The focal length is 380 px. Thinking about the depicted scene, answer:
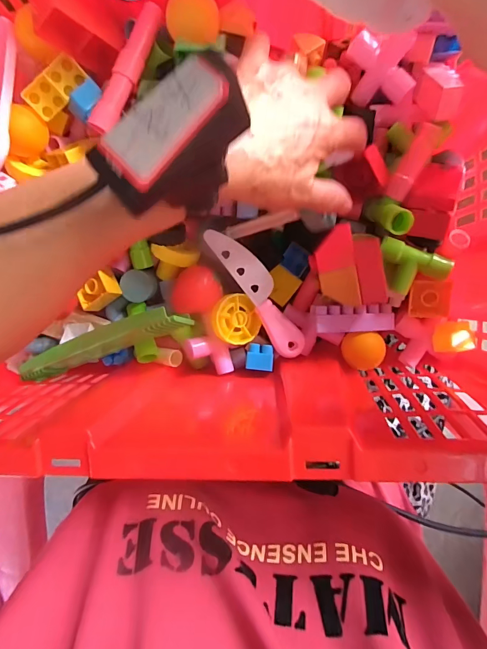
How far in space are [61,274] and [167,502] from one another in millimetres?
161

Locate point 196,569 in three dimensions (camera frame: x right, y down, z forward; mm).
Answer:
(-27, 142, 220)

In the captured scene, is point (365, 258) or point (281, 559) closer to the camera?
point (281, 559)

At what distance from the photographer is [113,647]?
182mm

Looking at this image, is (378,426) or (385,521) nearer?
(378,426)

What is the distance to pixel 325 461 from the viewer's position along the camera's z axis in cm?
21.1

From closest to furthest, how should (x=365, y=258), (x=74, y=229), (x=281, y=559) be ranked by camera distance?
(x=74, y=229), (x=281, y=559), (x=365, y=258)

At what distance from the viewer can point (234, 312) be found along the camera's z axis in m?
0.33

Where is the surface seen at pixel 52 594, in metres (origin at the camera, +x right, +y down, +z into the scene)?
(-0.096, 0.136, 0.190)

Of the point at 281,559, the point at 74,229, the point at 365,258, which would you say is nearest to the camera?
the point at 74,229

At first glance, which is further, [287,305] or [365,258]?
[287,305]

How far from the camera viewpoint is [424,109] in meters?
0.31

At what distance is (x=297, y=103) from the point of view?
0.750 ft

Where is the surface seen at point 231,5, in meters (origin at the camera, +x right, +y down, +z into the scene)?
(-0.009, -0.239, 0.284)

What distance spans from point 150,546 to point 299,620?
0.304 feet

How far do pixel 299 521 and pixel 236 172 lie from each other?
0.23 m

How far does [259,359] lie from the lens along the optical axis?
0.33 metres

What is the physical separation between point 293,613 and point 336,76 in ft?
1.10

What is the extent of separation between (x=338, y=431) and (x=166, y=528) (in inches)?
4.92

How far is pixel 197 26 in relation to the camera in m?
0.28

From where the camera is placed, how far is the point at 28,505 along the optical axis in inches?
15.05

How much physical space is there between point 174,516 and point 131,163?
0.689 feet

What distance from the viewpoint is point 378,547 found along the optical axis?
24.3cm
